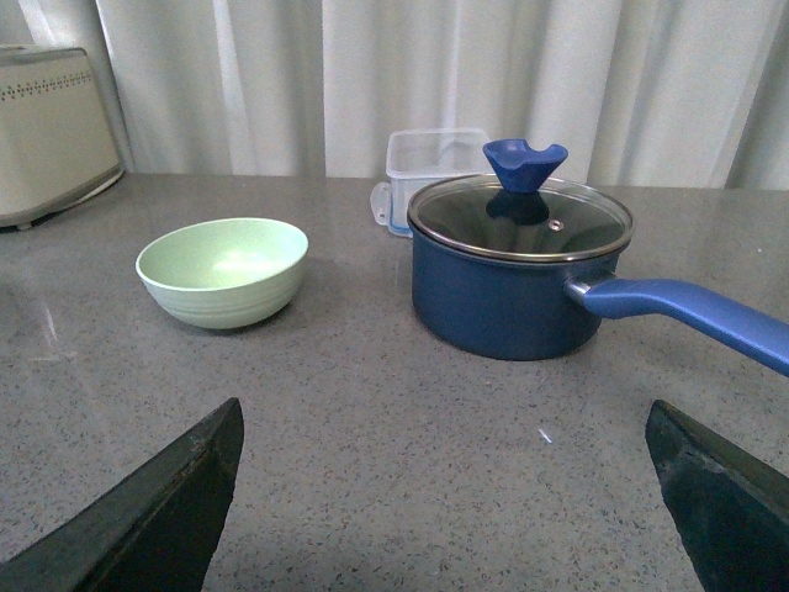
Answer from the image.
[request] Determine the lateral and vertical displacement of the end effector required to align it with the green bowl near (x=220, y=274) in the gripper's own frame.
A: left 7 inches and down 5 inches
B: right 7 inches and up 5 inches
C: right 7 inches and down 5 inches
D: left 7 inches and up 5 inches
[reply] A
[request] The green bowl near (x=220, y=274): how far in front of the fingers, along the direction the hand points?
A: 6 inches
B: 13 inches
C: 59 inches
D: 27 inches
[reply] B
